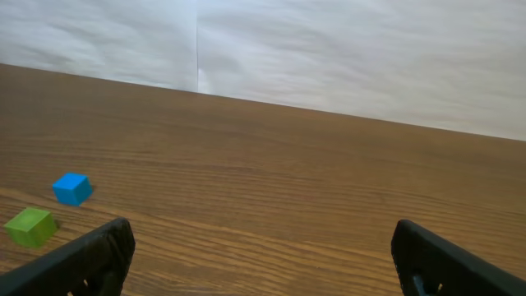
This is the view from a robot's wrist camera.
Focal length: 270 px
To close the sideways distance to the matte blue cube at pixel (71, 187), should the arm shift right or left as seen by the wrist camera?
Left.
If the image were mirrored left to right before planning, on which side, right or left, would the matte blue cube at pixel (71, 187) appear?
Right.
